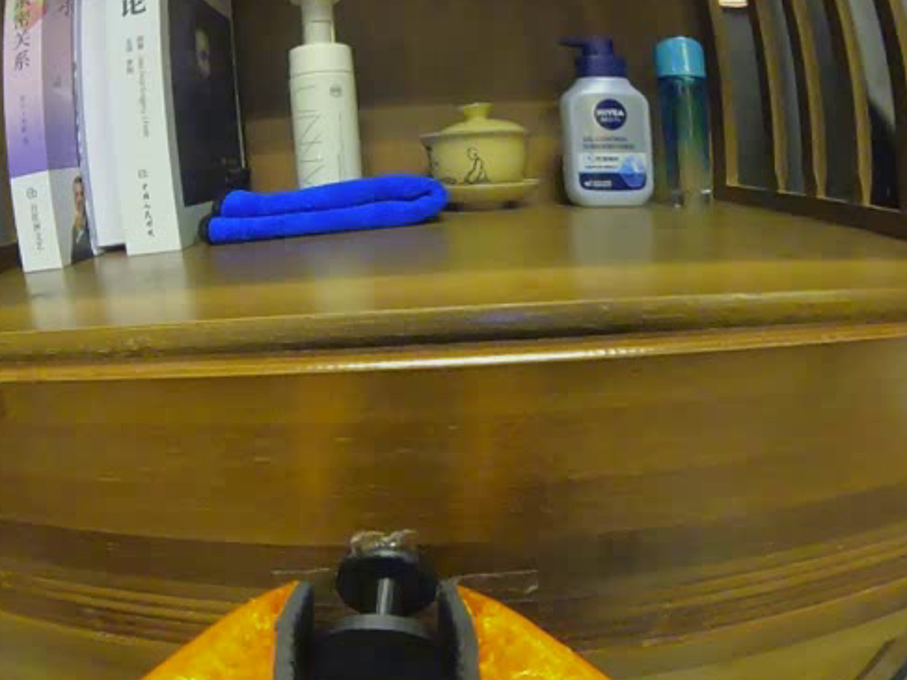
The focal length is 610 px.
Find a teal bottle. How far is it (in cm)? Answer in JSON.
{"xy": [682, 116], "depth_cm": 35.8}
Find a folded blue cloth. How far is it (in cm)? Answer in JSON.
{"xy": [323, 209], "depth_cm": 32.8}
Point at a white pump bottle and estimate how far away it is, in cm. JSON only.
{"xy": [323, 95], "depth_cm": 36.0}
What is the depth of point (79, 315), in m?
0.18
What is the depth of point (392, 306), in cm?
16.0
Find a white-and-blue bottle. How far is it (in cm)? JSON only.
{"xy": [606, 129], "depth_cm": 36.6}
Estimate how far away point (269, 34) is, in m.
0.43
